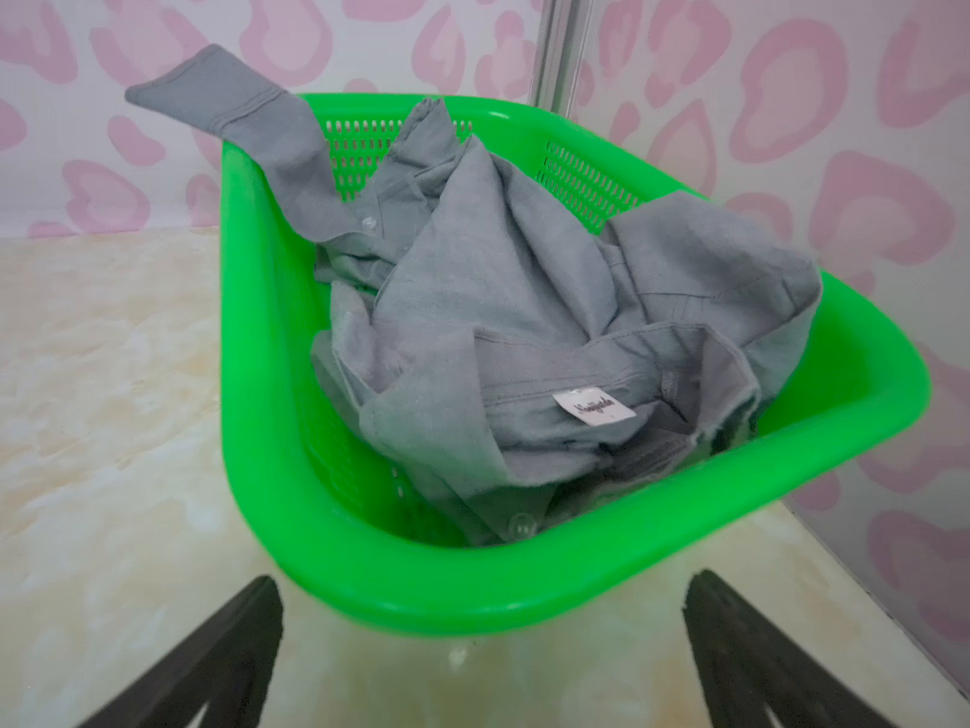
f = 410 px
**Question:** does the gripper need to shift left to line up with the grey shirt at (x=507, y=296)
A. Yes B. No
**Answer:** B.

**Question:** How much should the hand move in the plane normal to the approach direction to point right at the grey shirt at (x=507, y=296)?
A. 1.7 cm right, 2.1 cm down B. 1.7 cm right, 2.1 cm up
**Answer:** B.

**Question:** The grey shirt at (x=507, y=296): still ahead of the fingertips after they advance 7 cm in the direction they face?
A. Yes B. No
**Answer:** A.

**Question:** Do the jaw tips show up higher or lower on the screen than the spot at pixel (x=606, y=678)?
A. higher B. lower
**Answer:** A.

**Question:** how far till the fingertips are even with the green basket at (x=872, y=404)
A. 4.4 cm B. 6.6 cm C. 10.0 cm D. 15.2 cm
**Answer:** B.

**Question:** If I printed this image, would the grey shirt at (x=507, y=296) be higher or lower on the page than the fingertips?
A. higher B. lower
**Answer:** A.

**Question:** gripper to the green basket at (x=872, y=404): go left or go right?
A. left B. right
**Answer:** B.

